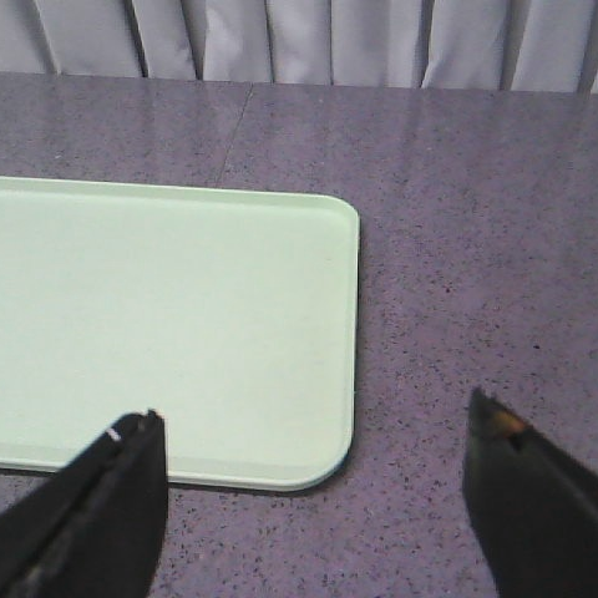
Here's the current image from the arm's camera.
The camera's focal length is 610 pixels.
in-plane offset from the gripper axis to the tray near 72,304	15.4 centimeters to the left and 8.3 centimeters down
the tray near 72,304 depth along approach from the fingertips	27.4 centimeters
